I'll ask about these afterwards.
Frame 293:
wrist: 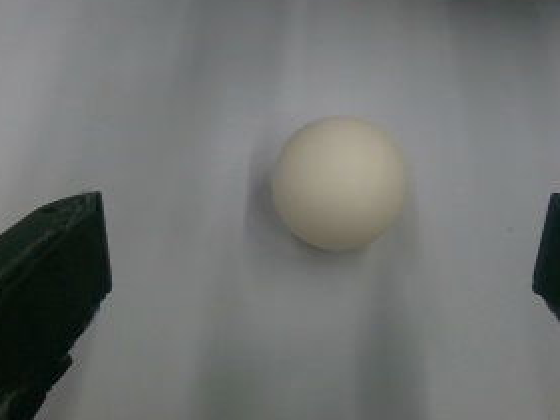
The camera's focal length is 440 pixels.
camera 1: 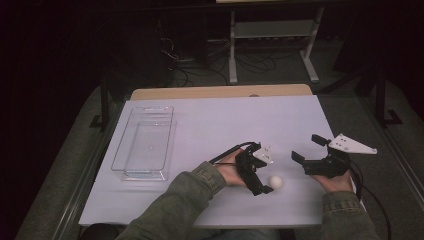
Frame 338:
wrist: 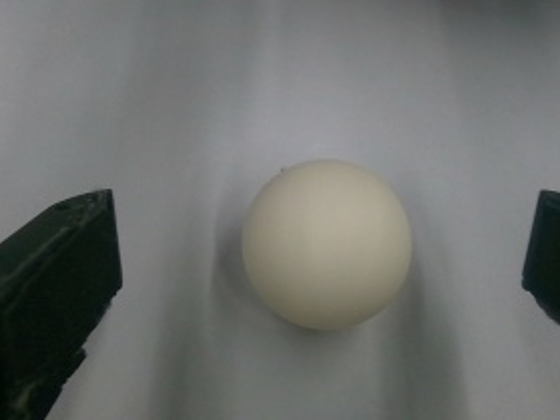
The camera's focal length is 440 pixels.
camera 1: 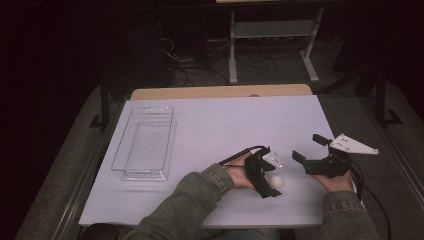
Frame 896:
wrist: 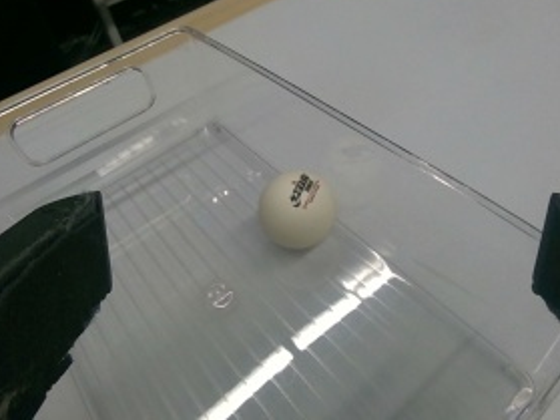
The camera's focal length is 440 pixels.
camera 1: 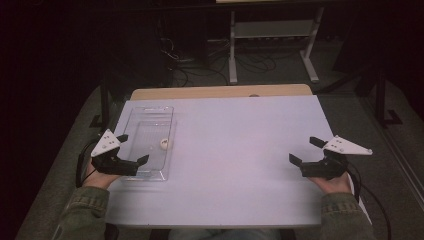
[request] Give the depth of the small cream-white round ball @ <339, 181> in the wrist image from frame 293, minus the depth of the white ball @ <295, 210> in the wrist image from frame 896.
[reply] -10.1 centimeters
